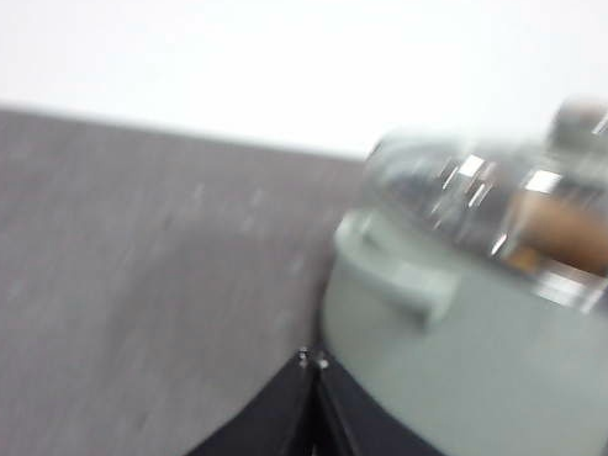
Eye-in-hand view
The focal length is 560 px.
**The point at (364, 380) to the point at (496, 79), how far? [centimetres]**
65.0 centimetres

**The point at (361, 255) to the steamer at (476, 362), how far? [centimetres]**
7.5 centimetres

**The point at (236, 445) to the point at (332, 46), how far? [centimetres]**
74.4 centimetres

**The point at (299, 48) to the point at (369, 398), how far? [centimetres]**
71.8 centimetres

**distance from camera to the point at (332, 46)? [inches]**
30.4 inches

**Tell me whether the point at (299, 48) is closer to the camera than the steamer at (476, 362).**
No

